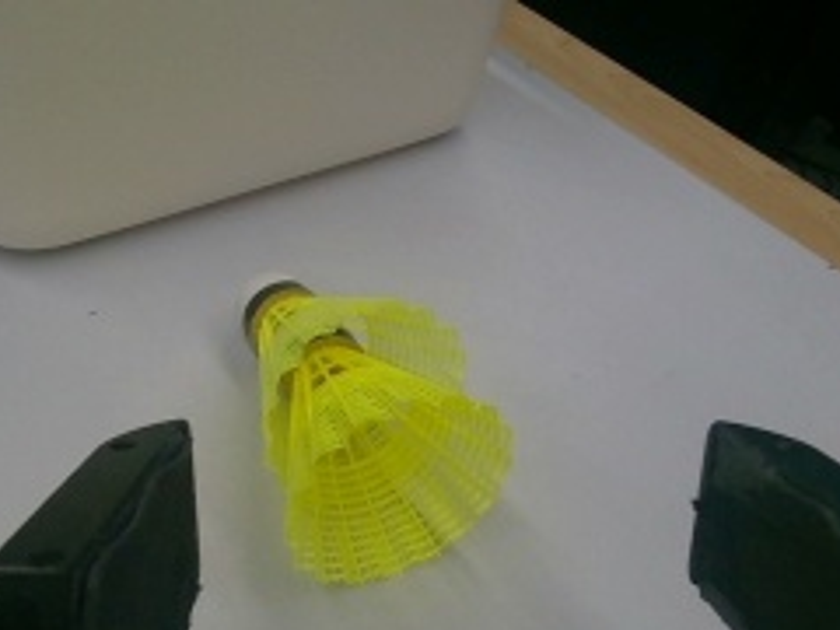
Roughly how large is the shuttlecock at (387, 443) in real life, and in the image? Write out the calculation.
True size ≈ 7.6 cm
Opposite edges: (364, 300), (408, 565)
Size in the image = √((408 − 364)² + (565 − 300)²) = 269 px
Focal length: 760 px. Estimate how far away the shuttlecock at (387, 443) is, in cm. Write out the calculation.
Depth = focal length × true size ÷ size in the image = 760 × 7.6 ÷ 269 = 21.5 cm
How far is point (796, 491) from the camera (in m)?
0.080
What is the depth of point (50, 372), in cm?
24.3
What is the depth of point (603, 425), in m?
0.262
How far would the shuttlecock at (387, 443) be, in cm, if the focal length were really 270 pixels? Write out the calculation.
Depth = focal length × true size ÷ size in the image = 270 × 7.6 ÷ 269 = 7.6 cm
